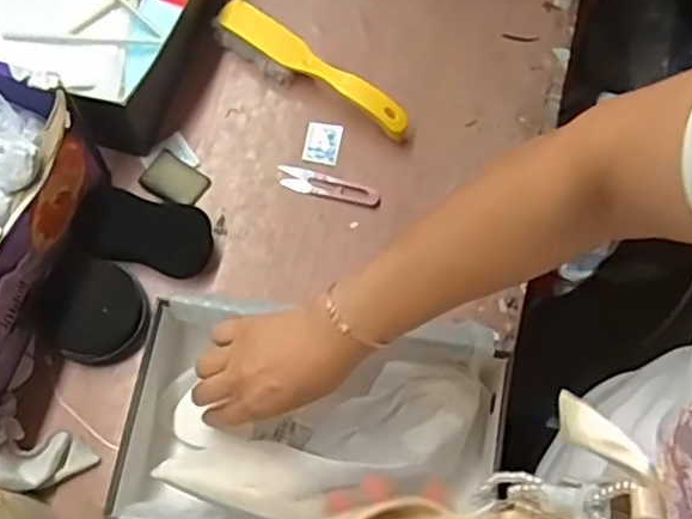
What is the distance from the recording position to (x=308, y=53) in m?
0.739

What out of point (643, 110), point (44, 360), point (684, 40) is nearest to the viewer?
point (643, 110)

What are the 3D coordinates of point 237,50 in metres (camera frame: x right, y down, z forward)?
(-0.115, -0.219, 0.760)

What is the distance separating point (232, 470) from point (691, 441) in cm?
34.9

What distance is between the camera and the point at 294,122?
0.755 metres

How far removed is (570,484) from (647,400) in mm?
109

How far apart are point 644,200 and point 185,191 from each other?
452 millimetres

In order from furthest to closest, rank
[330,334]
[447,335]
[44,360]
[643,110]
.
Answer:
[44,360] > [447,335] > [330,334] > [643,110]

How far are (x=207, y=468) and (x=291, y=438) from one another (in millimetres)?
100

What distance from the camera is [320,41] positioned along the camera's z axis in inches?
30.20

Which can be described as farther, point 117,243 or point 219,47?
point 219,47

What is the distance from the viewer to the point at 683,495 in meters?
0.292

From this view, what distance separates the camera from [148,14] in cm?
76.2

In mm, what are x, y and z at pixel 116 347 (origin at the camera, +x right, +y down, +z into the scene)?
(-207, 79, 639)

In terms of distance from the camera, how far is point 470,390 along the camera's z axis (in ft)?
1.935

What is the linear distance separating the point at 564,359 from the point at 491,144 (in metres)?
0.668

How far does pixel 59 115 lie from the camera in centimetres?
57.7

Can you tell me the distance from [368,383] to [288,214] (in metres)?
0.194

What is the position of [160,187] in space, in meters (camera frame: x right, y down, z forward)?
(-0.184, -0.071, 0.709)

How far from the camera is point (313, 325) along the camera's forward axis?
20.24 inches

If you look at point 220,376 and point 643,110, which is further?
point 220,376

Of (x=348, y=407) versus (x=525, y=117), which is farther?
(x=525, y=117)

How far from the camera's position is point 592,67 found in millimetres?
1085
